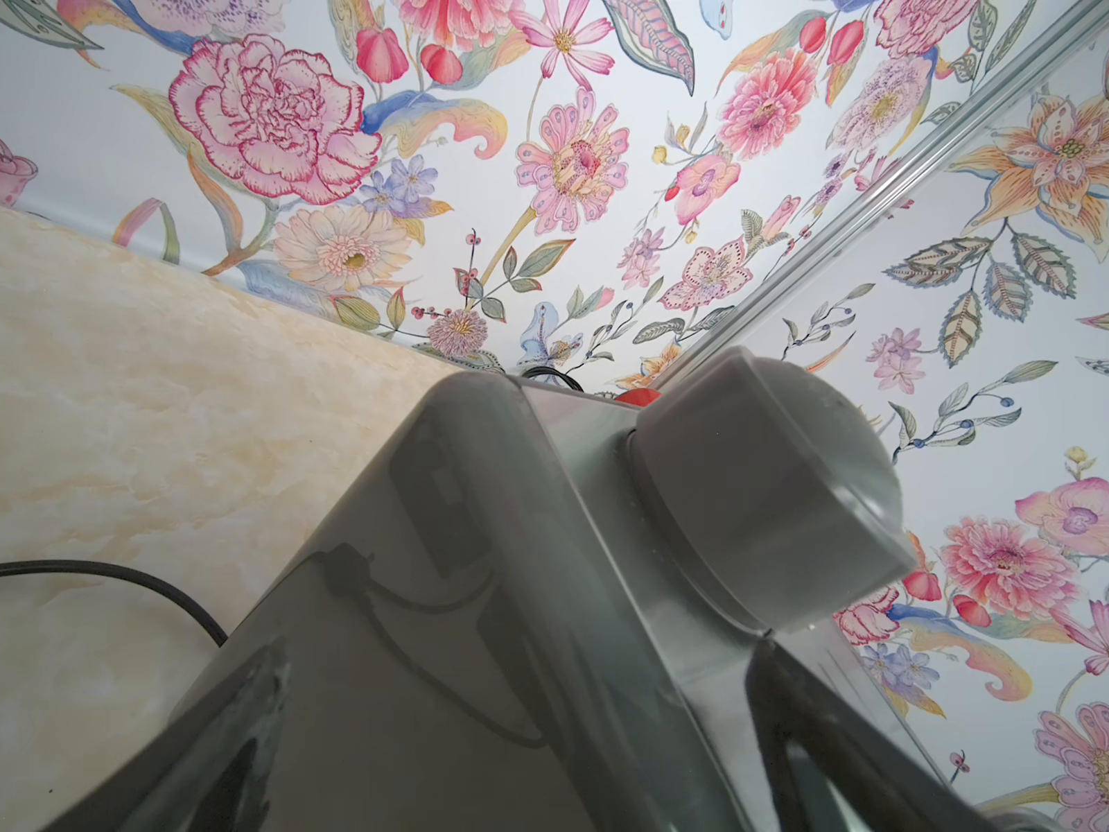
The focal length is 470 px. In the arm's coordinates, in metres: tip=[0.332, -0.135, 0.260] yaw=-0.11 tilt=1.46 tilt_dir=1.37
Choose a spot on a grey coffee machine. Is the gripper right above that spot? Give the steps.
Grey coffee machine: at (534, 645)
Going straight down, the gripper lands at: (521, 669)
Error right in the picture ≈ -0.006 m, after correcting for the viewing angle (in raw pixels, the point is right of the landing spot)
Error up in the picture ≈ -0.002 m
Picture right, in the arm's axes = (cos(yaw), sin(yaw)) = (cos(-0.11), sin(-0.11)) = (0.994, -0.110)
Picture up, in the arm's axes = (-sin(yaw), cos(yaw)) = (0.110, 0.994)
Move = error right · picture right + error up · picture up = -0.006 · (0.994, -0.110) + (-0.002) · (0.110, 0.994) = (-0.006, -0.001) m
Target = tip + move = (0.332, -0.135) + (-0.006, -0.001) = (0.326, -0.136) m
Distance to move = √((-0.006)² + (-0.001)²) = 0.006 m
Lined up (within 0.02 m)? 0.006 < 0.02, so yes
